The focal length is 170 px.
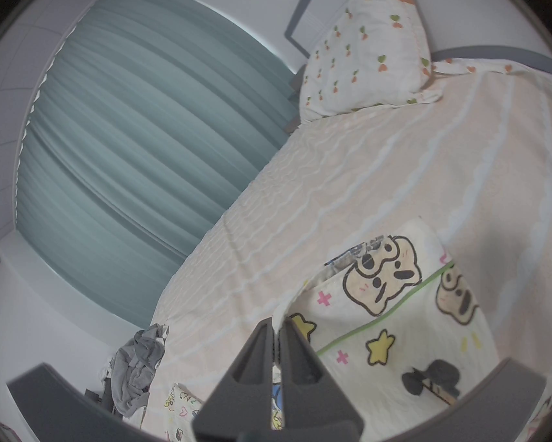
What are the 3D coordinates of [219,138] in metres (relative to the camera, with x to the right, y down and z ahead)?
(-0.392, -0.582, 1.078)

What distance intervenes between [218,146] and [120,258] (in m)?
1.42

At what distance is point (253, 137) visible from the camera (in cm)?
113.2

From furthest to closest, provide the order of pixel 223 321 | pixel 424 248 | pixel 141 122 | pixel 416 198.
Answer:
pixel 141 122
pixel 223 321
pixel 416 198
pixel 424 248

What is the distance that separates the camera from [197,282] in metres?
0.57

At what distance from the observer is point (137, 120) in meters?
0.88

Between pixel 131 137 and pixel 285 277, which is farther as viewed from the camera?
pixel 131 137

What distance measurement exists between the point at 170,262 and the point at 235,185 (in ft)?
3.07

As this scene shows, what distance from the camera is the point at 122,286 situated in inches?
52.79

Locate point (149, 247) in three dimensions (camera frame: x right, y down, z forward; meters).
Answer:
(-1.129, 0.224, 1.252)

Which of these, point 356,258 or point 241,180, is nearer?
point 356,258

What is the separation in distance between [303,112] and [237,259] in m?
0.70

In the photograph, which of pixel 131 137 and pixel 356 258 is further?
pixel 131 137

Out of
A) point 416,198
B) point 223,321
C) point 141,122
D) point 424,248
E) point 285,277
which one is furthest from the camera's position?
point 141,122

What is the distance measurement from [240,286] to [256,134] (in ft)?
3.66

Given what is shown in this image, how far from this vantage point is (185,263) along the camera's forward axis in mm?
1024

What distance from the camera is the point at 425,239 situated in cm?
11.3

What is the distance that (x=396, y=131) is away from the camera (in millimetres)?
237

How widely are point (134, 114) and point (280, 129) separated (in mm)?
1096

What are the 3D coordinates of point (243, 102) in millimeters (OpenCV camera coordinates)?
(-227, -845, 1050)

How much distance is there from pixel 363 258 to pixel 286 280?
12.8 centimetres

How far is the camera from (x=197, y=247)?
996 millimetres

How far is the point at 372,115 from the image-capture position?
13.19 inches
